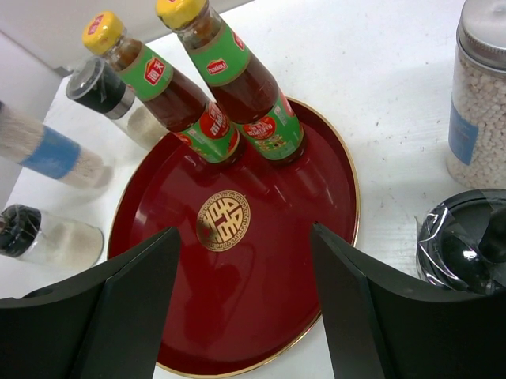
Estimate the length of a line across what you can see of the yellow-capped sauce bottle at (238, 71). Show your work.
True size ≈ 4.3 cm
Edges: (210, 90), (257, 59)
Size in pixels = √((257 - 210)² + (90 - 59)²) = 56 px
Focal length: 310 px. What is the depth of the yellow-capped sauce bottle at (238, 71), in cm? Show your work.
Distance from the camera = focal length · true size / size in pixels = 310 · 4.3 / 56 = 23.8 cm
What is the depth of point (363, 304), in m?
0.077
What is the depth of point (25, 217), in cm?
34.8
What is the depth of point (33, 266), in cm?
48.3
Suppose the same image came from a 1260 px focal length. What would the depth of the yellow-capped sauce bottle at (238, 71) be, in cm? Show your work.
Distance from the camera = focal length · true size / size in pixels = 1260 · 4.3 / 56 = 96.8 cm
